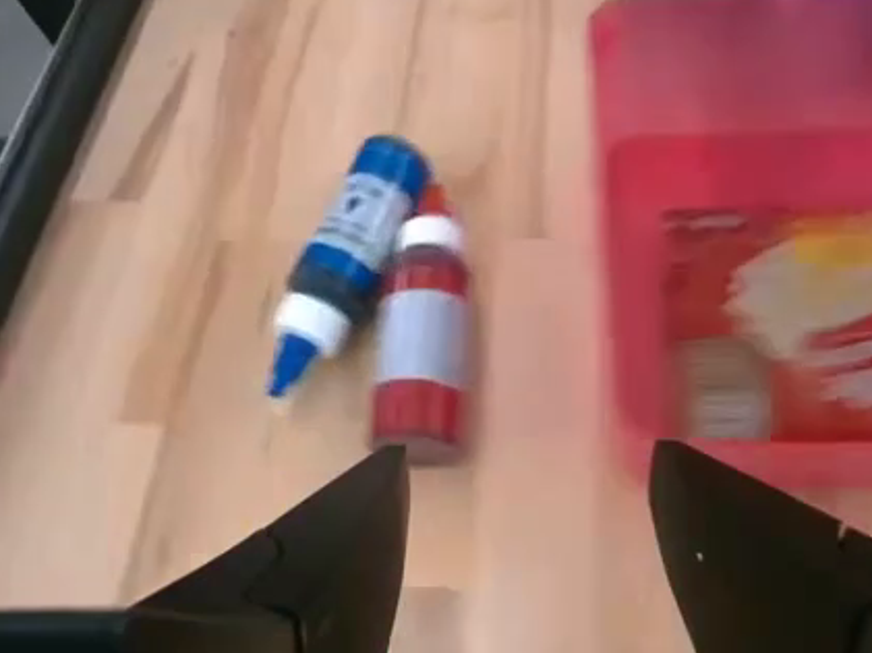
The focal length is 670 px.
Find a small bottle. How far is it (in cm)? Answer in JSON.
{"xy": [336, 276], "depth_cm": 26.4}
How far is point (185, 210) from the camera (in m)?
0.33
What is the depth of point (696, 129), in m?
0.31
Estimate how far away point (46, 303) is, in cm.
31.4
